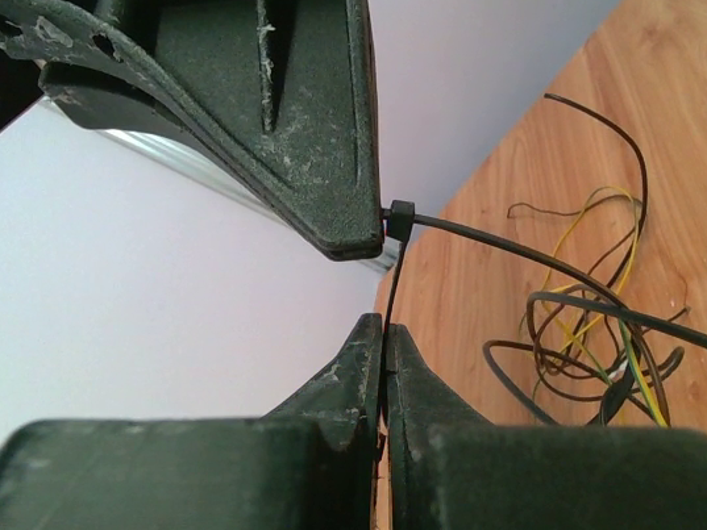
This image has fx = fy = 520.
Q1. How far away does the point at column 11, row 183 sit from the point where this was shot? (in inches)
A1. 26.7 in

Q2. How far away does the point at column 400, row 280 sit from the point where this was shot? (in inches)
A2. 28.3 in

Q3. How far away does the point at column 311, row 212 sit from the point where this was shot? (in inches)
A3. 4.3 in

